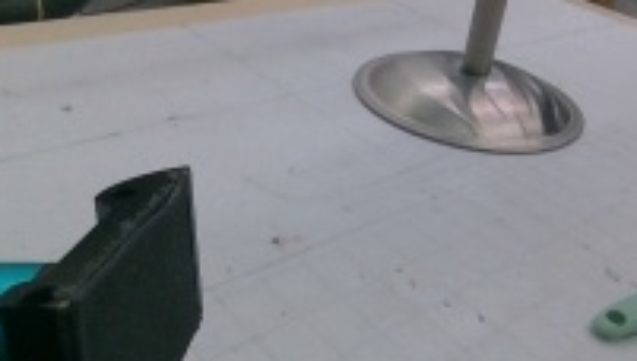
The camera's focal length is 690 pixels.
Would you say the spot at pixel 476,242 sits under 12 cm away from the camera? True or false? false
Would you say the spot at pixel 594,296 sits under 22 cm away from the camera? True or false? false
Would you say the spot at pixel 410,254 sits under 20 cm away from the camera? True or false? false
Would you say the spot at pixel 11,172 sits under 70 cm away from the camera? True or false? true
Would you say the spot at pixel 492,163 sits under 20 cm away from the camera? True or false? false
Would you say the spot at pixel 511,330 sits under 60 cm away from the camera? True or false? true
